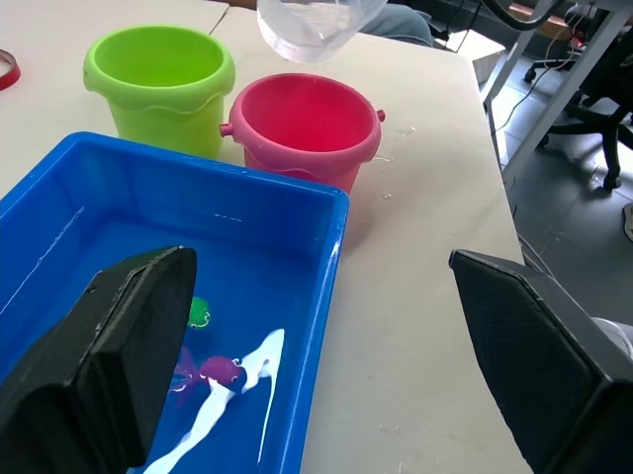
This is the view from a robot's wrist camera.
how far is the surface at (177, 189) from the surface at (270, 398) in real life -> Roughly 14.7 cm
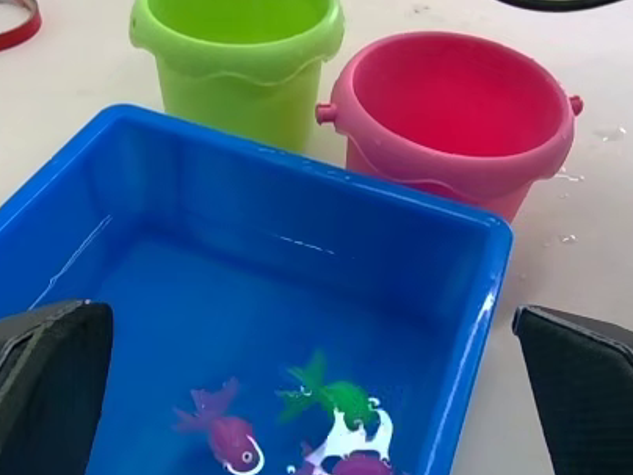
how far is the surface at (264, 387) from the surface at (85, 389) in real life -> Roughly 18.4 cm
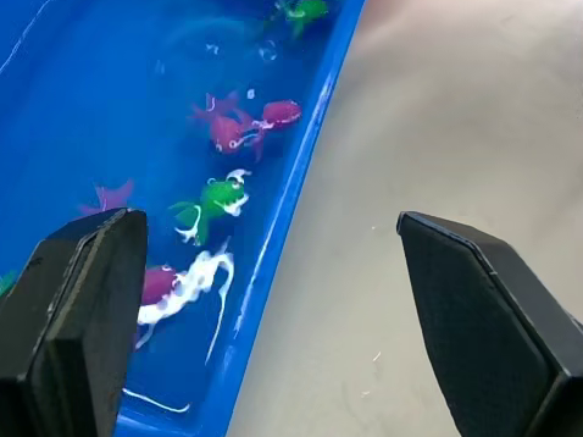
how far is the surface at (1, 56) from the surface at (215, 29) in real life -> Roughly 12.7 cm
